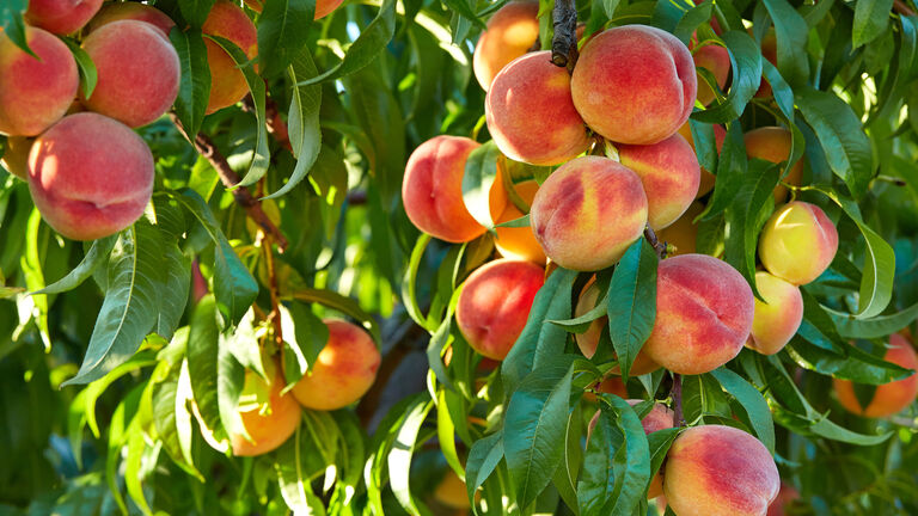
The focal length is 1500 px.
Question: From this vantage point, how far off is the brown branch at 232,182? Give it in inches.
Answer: Depth: 41.1in.

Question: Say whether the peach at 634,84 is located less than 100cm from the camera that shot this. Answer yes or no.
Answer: Yes.

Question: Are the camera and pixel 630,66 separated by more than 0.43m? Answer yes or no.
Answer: Yes.

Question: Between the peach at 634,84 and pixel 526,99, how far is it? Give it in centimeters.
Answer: Close to 6.4cm.

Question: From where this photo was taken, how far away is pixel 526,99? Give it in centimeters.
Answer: 84.8cm, roughly.

